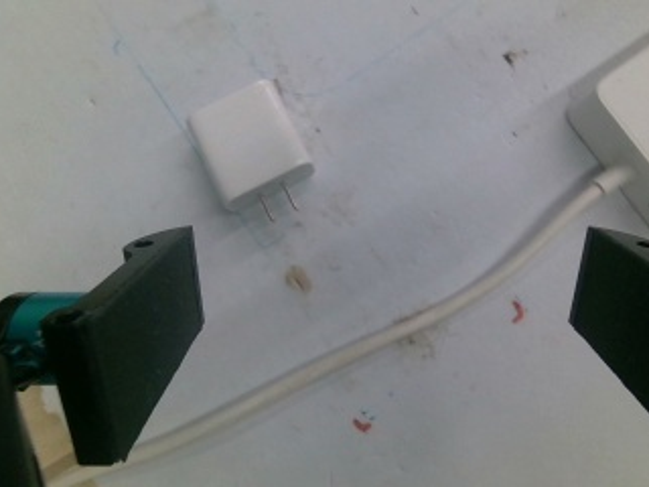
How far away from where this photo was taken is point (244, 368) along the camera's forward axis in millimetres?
226

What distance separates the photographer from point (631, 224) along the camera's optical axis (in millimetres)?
219

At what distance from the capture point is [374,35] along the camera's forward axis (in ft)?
0.792

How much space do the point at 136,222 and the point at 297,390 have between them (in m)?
0.123

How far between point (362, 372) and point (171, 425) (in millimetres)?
100

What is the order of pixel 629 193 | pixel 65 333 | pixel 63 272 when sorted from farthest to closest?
pixel 63 272
pixel 629 193
pixel 65 333

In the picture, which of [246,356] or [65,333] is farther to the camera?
[246,356]

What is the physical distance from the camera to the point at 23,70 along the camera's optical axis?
0.255 m

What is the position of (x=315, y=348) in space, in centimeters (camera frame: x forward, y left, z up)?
(22.4, 0.4, -5.3)

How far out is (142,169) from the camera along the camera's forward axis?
243 mm

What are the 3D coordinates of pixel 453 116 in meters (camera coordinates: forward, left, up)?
(0.232, -0.069, 0.068)

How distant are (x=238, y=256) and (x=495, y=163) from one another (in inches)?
5.67

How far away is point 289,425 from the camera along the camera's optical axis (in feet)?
0.724

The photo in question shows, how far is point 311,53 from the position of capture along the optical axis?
0.243 m

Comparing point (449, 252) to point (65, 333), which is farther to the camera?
point (449, 252)

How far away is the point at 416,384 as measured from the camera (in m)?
0.218

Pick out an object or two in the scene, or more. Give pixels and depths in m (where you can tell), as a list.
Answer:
- white cable (404, 325)
- white mat (404, 82): 0.237 m
- charger (250, 145): 0.213 m

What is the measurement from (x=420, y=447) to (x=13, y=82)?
29.6 cm
